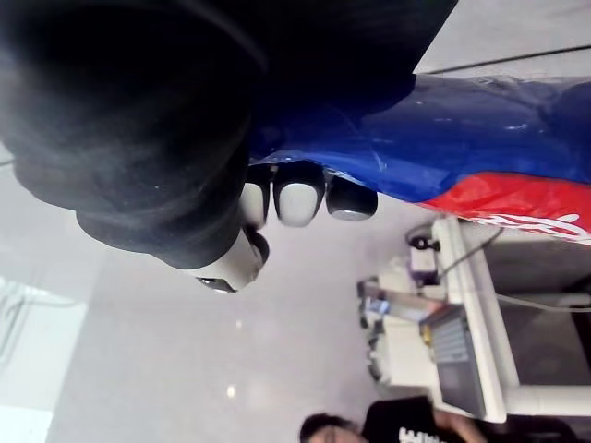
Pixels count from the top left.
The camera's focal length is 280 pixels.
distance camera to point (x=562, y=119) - 0.07 m
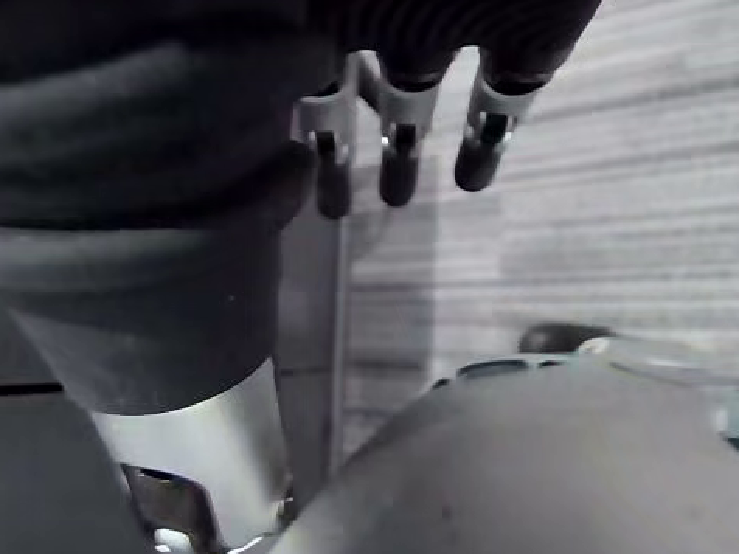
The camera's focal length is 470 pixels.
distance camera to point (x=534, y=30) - 0.10 m
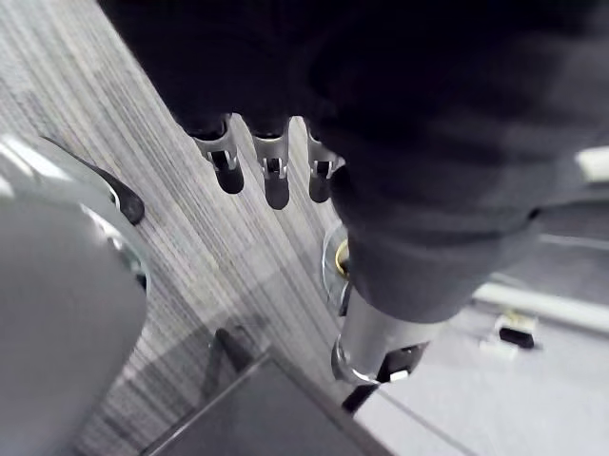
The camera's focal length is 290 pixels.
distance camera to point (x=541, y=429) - 0.56 m
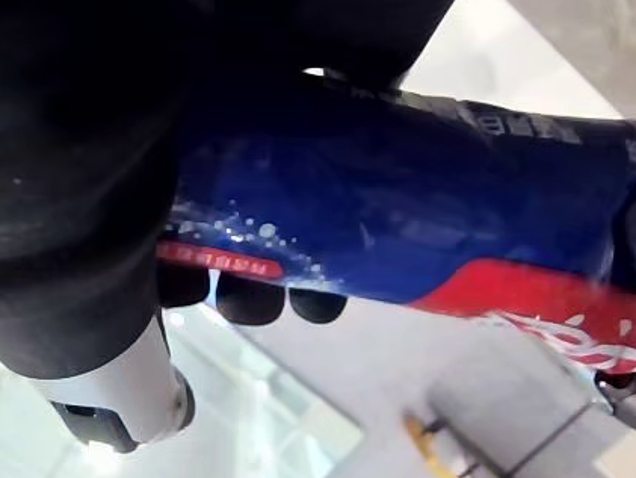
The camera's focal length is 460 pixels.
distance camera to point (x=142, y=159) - 0.06 m
